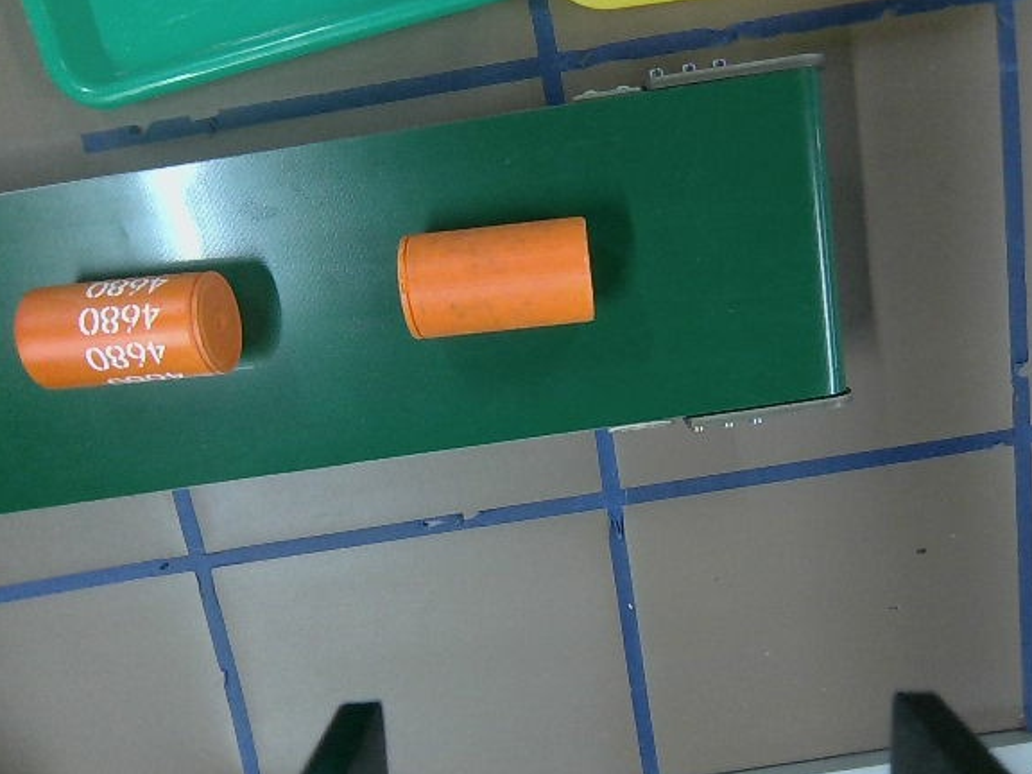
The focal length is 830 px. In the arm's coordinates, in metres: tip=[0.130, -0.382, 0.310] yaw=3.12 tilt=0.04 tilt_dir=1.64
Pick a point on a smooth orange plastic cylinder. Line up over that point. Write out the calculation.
Smooth orange plastic cylinder: at (502, 276)
Going straight down, the gripper lands at: (591, 432)
Gap right in the image ≈ -0.039 m
Gap up in the image ≈ 0.086 m
Image right, in the arm's axes = (cos(yaw), sin(yaw)) = (cos(3.12), sin(3.12)) = (-1.000, 0.022)
Image up, in the arm's axes = (-sin(yaw), cos(yaw)) = (-0.022, -1.000)
Move = gap right × image right + gap up × image up = -0.039 × (-1.000, 0.022) + 0.086 × (-0.022, -1.000) = (0.037, -0.087) m
Goal = tip + move = (0.130, -0.382) + (0.037, -0.087) = (0.167, -0.469) m
Length of the move = √(0.037² + (-0.087)²) = 0.095 m
Already lined up (within 0.02 m)? 0.095 ≥ 0.02, so no
